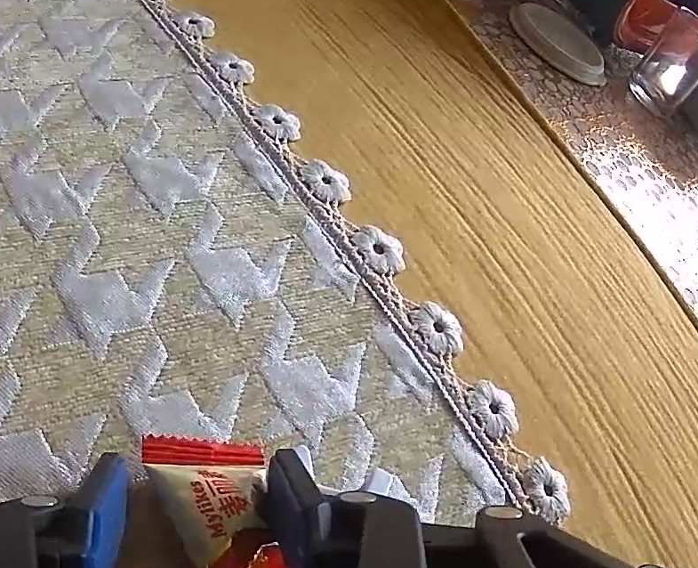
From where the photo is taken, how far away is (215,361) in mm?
194

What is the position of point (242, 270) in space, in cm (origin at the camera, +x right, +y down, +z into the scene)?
(-3.5, -0.5, 21.8)

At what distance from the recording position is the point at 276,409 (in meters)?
0.194

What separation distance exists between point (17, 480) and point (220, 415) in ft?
0.198

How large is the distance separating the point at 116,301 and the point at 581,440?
17.6 centimetres

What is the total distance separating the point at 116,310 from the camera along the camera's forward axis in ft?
0.621

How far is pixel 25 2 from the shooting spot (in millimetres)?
255

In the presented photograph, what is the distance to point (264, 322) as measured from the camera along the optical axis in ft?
0.686

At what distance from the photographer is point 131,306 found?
19.2cm

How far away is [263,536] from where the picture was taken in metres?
0.133

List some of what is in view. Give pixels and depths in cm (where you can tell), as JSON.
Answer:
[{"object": "plate", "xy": [556, 34], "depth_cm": 45.4}, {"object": "glass", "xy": [666, 69]}, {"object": "mustard cloth", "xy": [471, 161], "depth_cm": 31.3}, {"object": "candy", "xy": [213, 504], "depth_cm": 13.9}]

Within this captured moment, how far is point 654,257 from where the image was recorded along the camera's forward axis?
0.342m

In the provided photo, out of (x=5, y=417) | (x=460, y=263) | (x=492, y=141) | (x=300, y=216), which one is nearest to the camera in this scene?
(x=5, y=417)

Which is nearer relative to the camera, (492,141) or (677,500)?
(677,500)

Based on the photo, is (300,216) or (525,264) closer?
(300,216)

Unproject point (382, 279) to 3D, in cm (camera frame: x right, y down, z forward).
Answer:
(1.2, -0.2, 24.1)

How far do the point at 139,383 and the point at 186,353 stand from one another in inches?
0.71

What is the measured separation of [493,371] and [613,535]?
0.256ft
